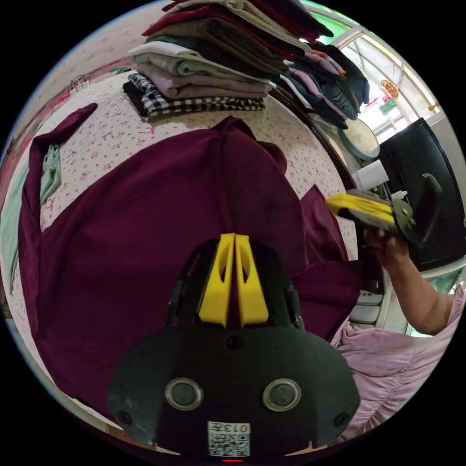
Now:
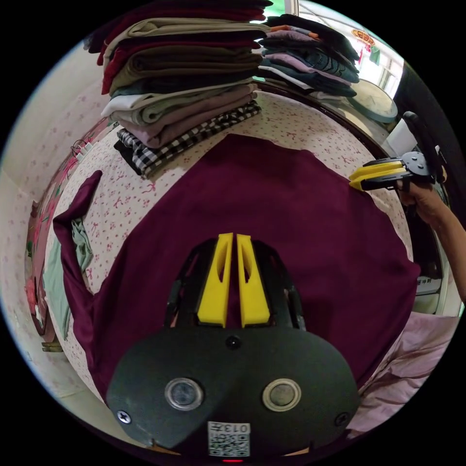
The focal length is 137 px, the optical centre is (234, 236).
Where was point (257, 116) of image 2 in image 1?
[259, 112]
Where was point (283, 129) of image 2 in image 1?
[276, 130]
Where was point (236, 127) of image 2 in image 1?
[240, 113]
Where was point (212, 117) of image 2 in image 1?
[226, 96]
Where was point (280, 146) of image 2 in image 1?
[271, 141]
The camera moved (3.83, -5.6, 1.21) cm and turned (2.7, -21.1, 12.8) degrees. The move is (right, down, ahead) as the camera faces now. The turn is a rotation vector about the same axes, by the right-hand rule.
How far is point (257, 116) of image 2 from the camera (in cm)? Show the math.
Match in image 1: (259, 112)
Lens distortion: too large to triangulate
Depth by eye ≈ 26.2 cm
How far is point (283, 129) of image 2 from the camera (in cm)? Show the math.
Match in image 1: (276, 130)
Lens distortion: too large to triangulate
Depth by eye ≈ 24.2 cm
